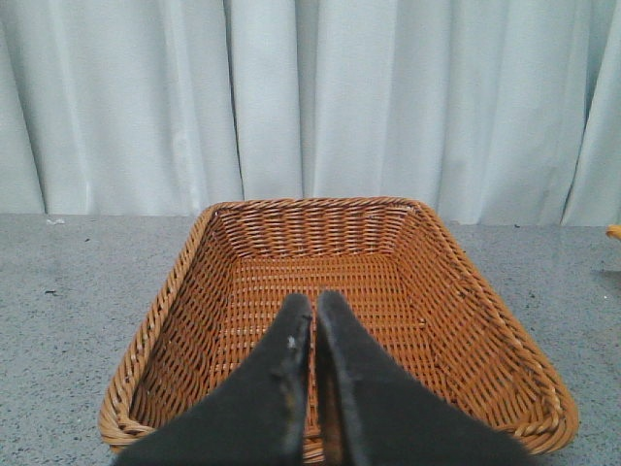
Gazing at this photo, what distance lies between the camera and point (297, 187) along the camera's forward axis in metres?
0.64

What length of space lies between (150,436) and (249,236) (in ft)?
1.52

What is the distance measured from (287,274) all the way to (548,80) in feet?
1.24

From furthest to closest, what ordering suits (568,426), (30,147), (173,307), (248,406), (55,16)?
(30,147)
(55,16)
(173,307)
(568,426)
(248,406)

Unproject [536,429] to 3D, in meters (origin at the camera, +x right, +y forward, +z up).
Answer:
(0.108, 0.231, -0.103)

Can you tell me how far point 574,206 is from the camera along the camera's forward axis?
0.63 metres

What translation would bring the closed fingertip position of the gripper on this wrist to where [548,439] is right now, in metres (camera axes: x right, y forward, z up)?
(0.112, 0.111, -0.073)

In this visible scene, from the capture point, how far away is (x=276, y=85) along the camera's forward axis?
1.904ft

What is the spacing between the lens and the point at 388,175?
0.63 metres

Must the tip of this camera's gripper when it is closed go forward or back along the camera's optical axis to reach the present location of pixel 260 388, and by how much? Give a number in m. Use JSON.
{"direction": "back", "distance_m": 0.047}

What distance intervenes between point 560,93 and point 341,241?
0.31m

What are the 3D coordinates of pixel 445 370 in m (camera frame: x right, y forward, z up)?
(0.096, 0.342, -0.111)

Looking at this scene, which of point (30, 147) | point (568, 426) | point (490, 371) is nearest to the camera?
point (568, 426)

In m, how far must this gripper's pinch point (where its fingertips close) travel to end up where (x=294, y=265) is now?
0.38

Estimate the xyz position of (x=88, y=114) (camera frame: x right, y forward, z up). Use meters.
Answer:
(-0.283, 0.614, 0.127)

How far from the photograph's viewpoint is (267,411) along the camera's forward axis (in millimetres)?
62

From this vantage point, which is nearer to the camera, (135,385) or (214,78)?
(135,385)

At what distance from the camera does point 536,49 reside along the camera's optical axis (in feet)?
1.80

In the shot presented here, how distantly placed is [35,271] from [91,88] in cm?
23.5

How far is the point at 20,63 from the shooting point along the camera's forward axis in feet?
1.99

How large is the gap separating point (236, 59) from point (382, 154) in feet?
0.71

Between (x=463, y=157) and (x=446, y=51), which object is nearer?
(x=446, y=51)

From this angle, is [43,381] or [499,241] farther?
[499,241]

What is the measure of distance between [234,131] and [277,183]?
8.6 centimetres

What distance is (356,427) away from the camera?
0.186 ft

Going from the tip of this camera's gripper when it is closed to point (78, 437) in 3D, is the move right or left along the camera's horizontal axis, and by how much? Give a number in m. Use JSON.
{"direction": "left", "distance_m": 0.148}

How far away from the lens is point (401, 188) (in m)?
0.64
